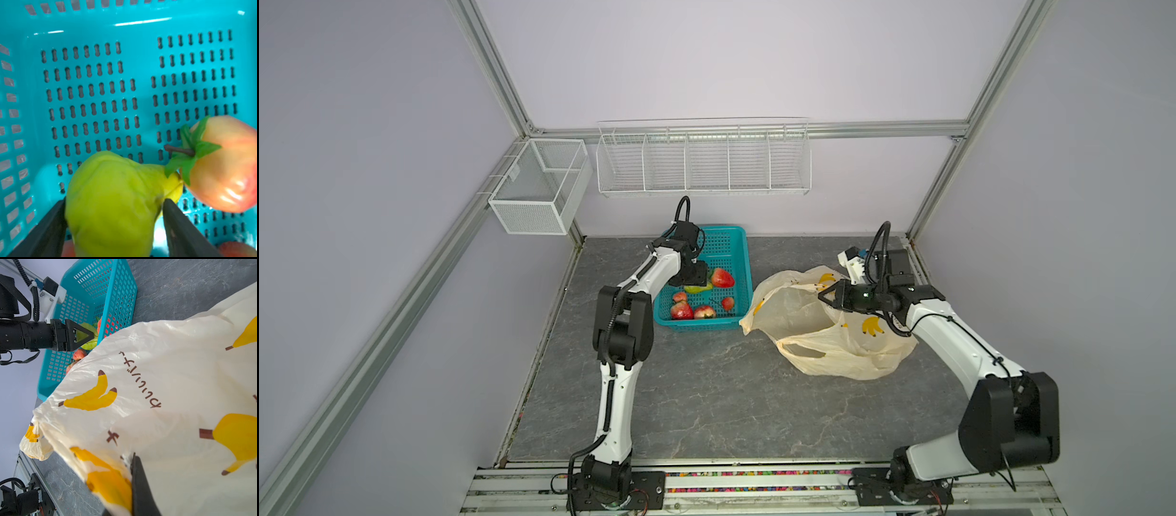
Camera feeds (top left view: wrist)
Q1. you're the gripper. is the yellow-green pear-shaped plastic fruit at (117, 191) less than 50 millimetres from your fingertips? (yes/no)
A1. yes

